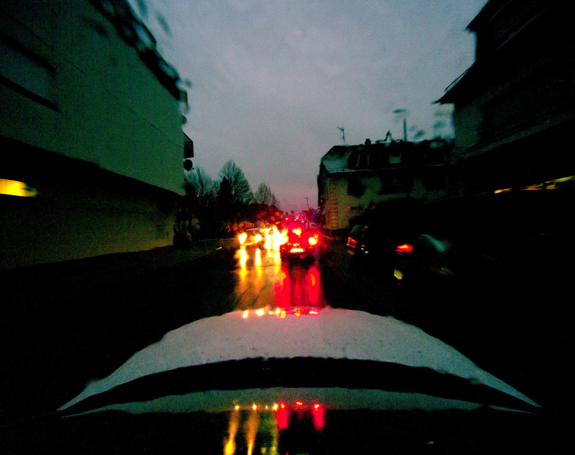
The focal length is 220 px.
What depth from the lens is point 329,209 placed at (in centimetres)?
2272

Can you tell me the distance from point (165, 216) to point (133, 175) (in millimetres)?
4104

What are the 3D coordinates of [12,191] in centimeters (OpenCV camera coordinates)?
(-765, -95, 590)

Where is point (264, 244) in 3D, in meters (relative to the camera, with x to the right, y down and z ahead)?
(-2.22, 1.44, 17.56)

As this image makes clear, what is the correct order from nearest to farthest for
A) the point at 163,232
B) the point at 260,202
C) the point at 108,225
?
the point at 108,225, the point at 163,232, the point at 260,202

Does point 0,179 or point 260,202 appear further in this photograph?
point 260,202

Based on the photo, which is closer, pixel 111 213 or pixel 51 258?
pixel 51 258

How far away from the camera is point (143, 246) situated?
10990mm

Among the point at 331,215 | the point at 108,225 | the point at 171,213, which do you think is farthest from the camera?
the point at 331,215

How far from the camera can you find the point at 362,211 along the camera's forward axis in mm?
21465

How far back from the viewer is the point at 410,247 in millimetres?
2780

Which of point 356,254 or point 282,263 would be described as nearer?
point 356,254

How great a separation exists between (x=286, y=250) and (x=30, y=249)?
811 cm

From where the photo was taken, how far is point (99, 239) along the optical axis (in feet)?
27.8

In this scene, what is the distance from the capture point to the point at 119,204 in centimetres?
958

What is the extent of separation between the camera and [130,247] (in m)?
10.1

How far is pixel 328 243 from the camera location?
17.2 metres

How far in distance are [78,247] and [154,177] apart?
456 cm

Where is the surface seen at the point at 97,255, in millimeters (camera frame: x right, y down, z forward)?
(-7512, 1105, 8308)

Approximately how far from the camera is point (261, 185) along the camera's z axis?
174 feet

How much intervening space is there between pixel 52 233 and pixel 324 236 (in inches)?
824

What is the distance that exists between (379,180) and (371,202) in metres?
2.17

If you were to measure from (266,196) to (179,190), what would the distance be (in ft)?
134
